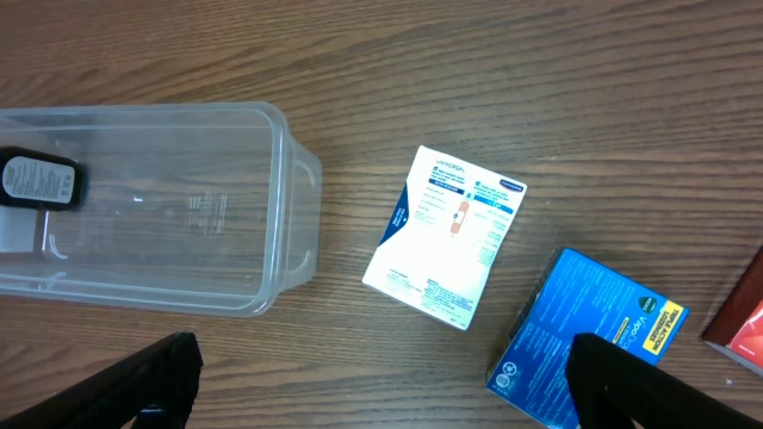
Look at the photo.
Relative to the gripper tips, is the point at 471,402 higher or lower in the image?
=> lower
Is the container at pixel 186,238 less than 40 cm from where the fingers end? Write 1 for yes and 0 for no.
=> 1
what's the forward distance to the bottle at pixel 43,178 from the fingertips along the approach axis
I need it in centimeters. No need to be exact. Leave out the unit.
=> 25
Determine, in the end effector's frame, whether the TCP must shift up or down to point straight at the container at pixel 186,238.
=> down
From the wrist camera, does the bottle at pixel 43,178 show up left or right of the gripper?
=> left
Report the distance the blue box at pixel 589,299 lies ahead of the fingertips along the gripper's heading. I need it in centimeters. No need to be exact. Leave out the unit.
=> 14
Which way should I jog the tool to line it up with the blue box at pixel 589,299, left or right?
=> right
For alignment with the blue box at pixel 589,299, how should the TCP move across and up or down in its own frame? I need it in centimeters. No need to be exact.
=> 14 to the right / 9 down
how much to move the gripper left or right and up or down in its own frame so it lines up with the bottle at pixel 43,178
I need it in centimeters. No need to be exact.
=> 30 to the left / 4 down
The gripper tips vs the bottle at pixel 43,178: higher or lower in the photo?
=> lower
